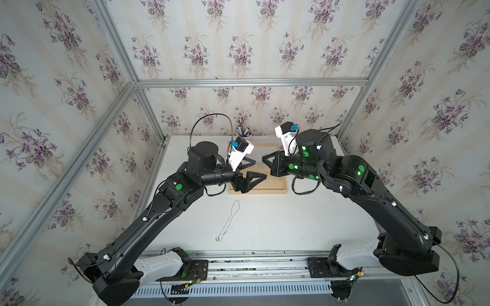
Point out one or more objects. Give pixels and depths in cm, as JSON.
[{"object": "left silver necklace", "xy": [235, 206], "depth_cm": 92.3}]
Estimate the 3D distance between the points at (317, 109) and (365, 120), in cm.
26.5
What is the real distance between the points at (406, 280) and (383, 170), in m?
0.456
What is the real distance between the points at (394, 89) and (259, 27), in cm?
66.1
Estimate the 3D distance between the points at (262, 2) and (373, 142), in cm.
84.9
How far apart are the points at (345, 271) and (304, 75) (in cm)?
87.9
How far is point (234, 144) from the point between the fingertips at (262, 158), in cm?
13.2
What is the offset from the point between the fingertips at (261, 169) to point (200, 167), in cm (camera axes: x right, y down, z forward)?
-15.9, -1.7, -13.3
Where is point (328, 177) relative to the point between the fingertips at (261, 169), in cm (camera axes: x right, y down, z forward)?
12.8, 0.1, -19.0
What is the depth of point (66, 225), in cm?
60.5
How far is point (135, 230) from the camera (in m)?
0.399
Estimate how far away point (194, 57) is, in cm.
89.2
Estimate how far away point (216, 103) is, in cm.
108.4
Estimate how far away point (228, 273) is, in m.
0.746
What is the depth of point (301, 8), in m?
0.763
